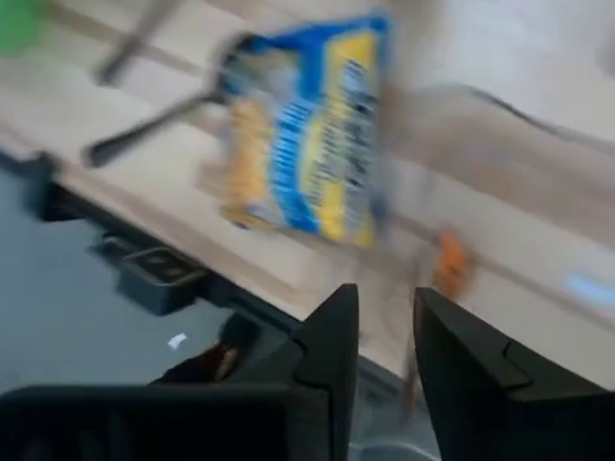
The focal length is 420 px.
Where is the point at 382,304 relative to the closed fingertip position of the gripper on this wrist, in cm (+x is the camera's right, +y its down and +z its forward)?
(3.2, 3.3, 18.5)

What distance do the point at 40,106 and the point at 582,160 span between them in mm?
438

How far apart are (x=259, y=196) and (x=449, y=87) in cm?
13.9

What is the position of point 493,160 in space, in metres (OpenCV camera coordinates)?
(0.118, -0.044, 0.253)

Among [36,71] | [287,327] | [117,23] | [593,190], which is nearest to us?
[593,190]

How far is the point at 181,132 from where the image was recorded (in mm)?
341

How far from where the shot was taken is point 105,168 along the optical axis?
0.375 metres

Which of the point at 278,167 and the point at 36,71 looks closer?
the point at 278,167

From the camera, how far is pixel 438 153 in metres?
0.266

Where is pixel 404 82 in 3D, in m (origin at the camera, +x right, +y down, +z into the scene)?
(0.064, -0.097, 0.269)

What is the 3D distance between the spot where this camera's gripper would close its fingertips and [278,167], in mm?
168

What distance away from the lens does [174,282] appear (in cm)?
30.7

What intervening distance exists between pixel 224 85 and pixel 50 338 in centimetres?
174.4

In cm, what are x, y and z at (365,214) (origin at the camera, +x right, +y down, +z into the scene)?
(3.7, -1.0, 26.2)

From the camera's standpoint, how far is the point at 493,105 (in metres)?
0.250

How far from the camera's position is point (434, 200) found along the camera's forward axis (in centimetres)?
27.0

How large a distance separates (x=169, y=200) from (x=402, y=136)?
0.643 ft

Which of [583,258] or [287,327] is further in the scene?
[287,327]

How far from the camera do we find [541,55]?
236 millimetres

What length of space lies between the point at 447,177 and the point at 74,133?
0.320 m

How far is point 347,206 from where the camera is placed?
10.08 inches

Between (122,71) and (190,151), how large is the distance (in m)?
0.091

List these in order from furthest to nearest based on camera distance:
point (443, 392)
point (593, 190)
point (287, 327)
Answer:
point (287, 327)
point (593, 190)
point (443, 392)

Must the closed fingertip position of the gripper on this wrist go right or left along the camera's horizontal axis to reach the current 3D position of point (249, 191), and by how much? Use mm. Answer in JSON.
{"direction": "left", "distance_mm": 58}

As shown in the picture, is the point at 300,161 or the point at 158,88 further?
the point at 158,88

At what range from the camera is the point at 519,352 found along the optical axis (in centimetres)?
6.5

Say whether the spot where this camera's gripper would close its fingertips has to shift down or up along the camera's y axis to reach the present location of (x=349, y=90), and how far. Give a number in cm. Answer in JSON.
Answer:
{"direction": "up", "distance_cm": 9.9}
